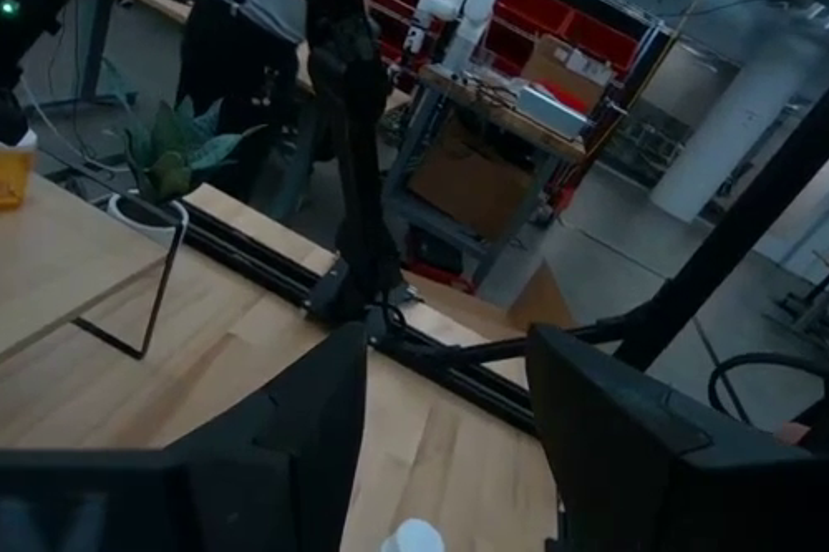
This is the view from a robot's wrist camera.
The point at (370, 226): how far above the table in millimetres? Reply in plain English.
Relative to the table, the height of the point at (370, 226) is 180 millimeters.

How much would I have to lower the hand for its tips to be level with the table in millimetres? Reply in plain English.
To bring its tips level with the table, the hand must descend 415 millimeters.

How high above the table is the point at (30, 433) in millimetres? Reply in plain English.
Relative to the table, the height of the point at (30, 433) is 0 millimeters.

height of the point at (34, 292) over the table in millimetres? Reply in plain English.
Measured up from the table, the point at (34, 292) is at 151 millimeters.

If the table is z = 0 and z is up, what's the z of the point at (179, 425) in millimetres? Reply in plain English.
Measured up from the table, the point at (179, 425) is at 0 millimeters.

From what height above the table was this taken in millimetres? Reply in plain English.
The camera is 475 millimeters above the table.

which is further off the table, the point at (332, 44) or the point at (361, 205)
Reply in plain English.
Of the point at (332, 44) and the point at (361, 205), the point at (332, 44) is higher.

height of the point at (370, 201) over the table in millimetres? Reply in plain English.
Measured up from the table, the point at (370, 201) is at 215 millimeters.

